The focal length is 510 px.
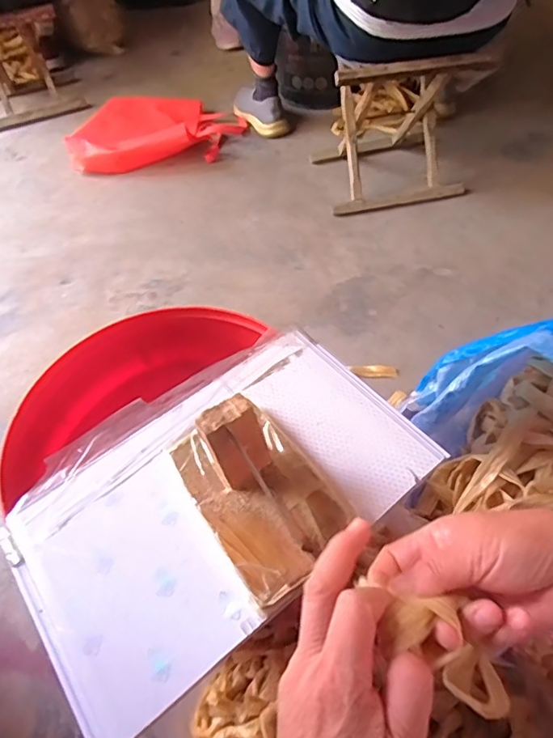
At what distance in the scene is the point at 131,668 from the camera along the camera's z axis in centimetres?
33.3

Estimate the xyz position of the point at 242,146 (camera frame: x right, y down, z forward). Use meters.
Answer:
(-0.095, -0.611, 1.405)

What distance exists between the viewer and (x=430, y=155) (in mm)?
1181

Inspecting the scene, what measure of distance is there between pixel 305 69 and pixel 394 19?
1.870ft

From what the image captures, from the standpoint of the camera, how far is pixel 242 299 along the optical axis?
3.695ft

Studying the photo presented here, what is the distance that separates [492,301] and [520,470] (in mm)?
423

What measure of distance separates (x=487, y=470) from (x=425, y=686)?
1.604 feet

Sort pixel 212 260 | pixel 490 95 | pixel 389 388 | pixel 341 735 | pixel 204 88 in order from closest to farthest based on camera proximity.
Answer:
1. pixel 341 735
2. pixel 389 388
3. pixel 212 260
4. pixel 490 95
5. pixel 204 88

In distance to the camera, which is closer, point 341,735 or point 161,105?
point 341,735

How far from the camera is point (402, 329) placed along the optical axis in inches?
37.75

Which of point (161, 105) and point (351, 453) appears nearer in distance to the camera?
point (351, 453)

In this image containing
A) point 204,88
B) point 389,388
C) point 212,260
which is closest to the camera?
point 389,388

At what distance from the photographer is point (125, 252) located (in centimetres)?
118.3

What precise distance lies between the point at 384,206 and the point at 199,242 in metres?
0.437

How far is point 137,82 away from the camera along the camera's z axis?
1.727m

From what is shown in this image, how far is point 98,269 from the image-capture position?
115.3 cm

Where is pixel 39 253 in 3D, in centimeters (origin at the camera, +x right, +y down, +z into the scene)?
(-55.5, -27.0, 119.5)

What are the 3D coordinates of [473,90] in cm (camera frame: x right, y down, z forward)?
(56.0, -79.2, 145.4)

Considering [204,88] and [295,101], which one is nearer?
[295,101]

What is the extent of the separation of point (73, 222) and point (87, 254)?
122mm

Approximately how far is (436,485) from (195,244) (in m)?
0.761

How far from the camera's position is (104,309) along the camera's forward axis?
3.441 ft

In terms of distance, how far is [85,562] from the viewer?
37.8 centimetres
